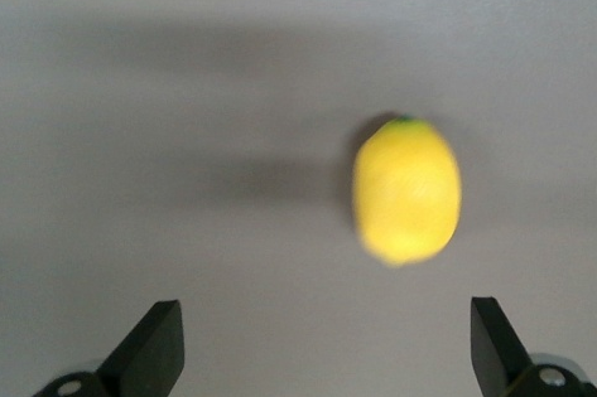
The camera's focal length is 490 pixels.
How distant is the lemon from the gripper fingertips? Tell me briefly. Roughly 4.2 inches.
